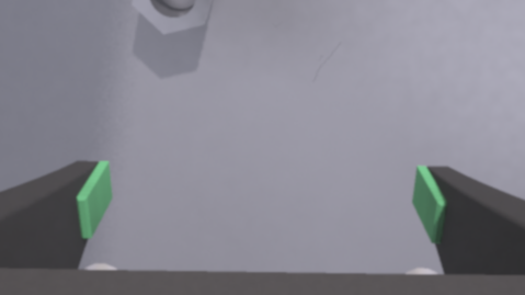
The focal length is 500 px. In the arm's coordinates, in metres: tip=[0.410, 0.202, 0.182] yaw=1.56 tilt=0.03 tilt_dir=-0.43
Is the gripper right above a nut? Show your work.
Nut: at (153, 0)
Where the gripper would land: (268, 48)
Error right in the picture ~ -0.040 m
Error up in the picture ~ 0.021 m
Picture right, in the arm's axes = (cos(yaw), sin(yaw)) = (cos(1.56), sin(1.56)) = (0.011, 1.000)
Picture up, in the arm's axes = (-sin(yaw), cos(yaw)) = (-1.000, 0.011)
Move = error right * picture right + error up * picture up = -0.040 * (0.011, 1.000) + 0.021 * (-1.000, 0.011) = (-0.021, -0.040) m
New position = tip + move = (0.410, 0.202) + (-0.021, -0.040) = (0.389, 0.162) m
Distance to move = sqrt((-0.021)**2 + (-0.040)**2) = 0.045 m
Lined up (within 0.02 m)? 0.045 >= 0.02, so no
